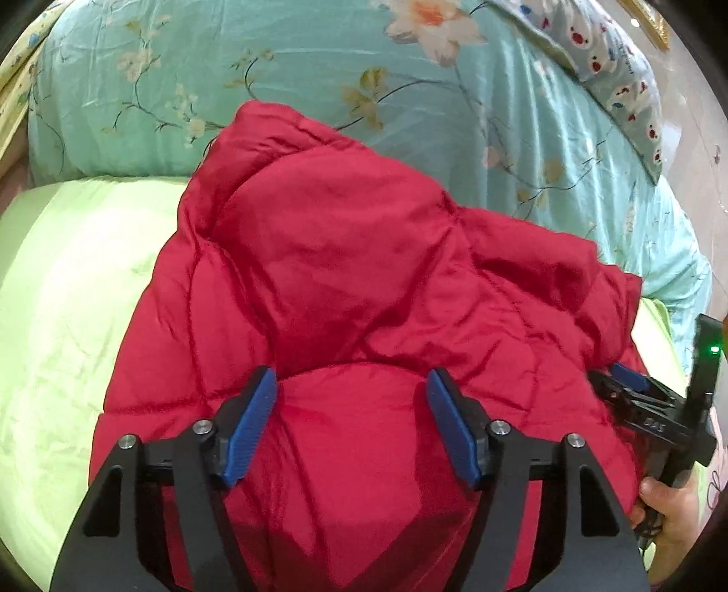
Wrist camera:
The teal floral quilt at column 291, row 60 lies at roughly 18.7 cm from the camera.
The red jacket at column 364, row 282 lies at roughly 12.3 cm from the camera.
The spot at pixel column 467, row 165 lies at roughly 28.0 cm from the camera.
The spot at pixel column 316, row 402 lies at roughly 10.9 cm from the camera.
The spot at pixel column 425, row 429 lies at roughly 10.1 cm from the camera.
The spot at pixel column 209, row 410 lies at roughly 9.5 cm from the camera.
A straight line from the teal floral quilt at column 291, row 60 to the red jacket at column 364, row 282 would be 23.1 cm long.
